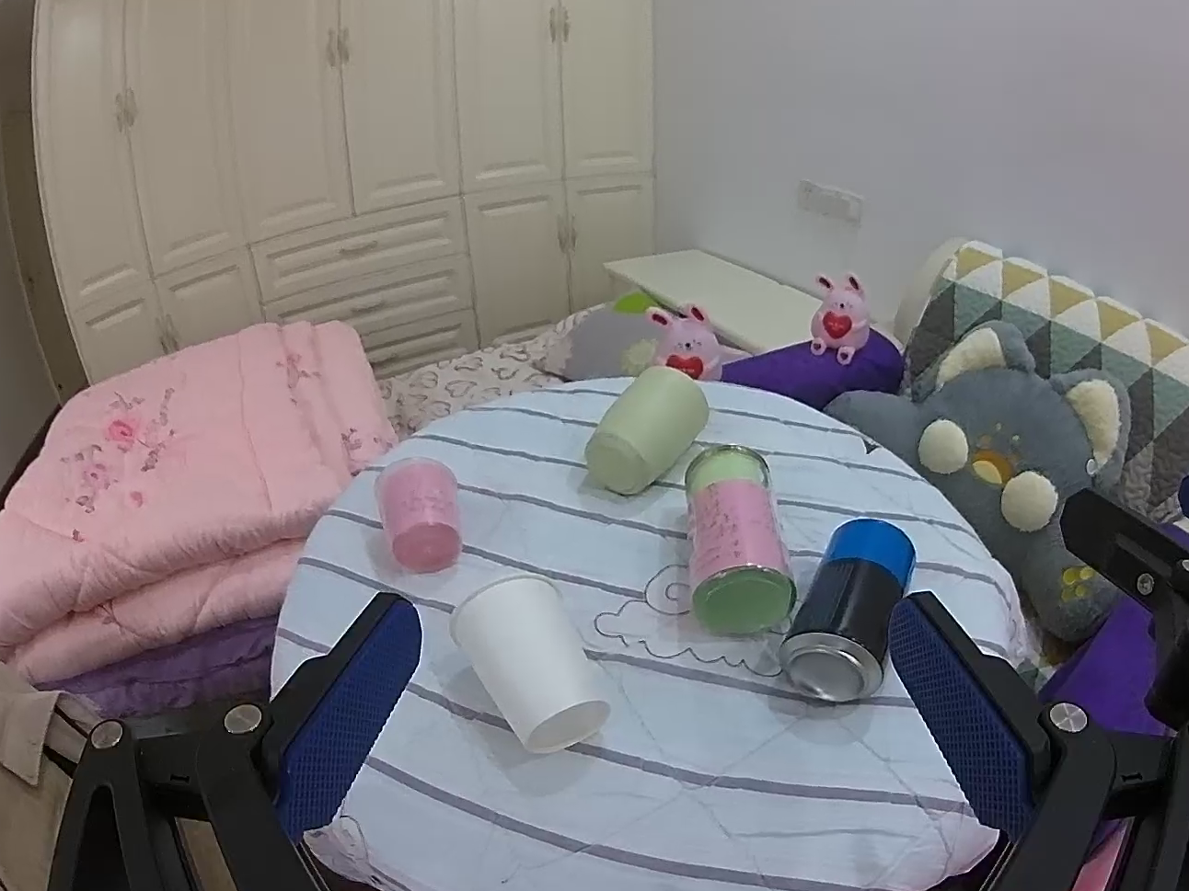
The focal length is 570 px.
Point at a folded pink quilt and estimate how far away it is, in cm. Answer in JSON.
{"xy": [177, 472], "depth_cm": 72.4}
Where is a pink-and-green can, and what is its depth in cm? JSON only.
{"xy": [737, 552], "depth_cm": 33.3}
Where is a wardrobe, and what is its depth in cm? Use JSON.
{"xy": [340, 87], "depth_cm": 138.2}
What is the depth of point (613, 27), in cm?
173.1
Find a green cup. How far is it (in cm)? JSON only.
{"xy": [648, 428], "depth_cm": 46.3}
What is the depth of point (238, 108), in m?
1.22
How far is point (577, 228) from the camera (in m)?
2.10
